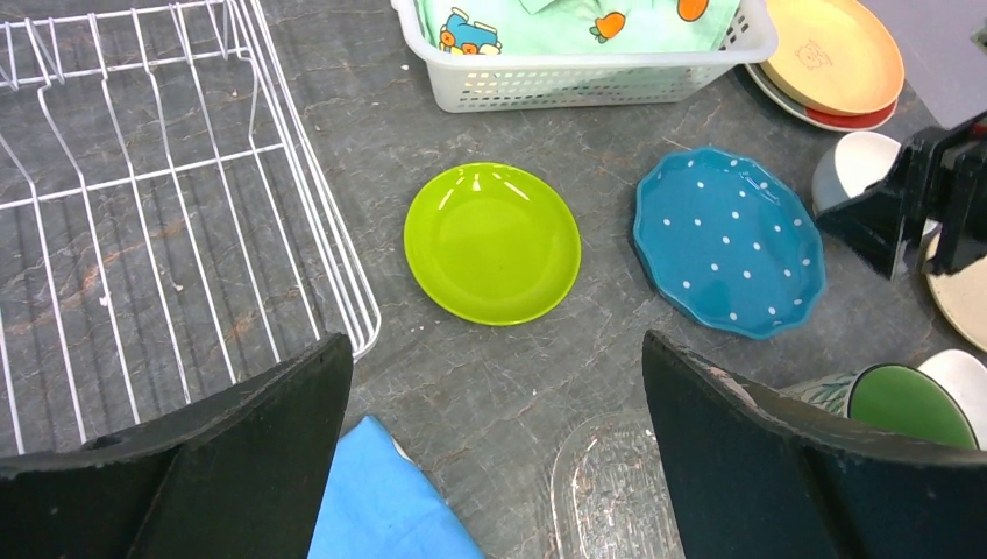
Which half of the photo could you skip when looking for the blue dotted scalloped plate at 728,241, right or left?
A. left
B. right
A. left
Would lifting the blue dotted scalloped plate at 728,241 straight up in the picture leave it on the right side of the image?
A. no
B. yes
B. yes
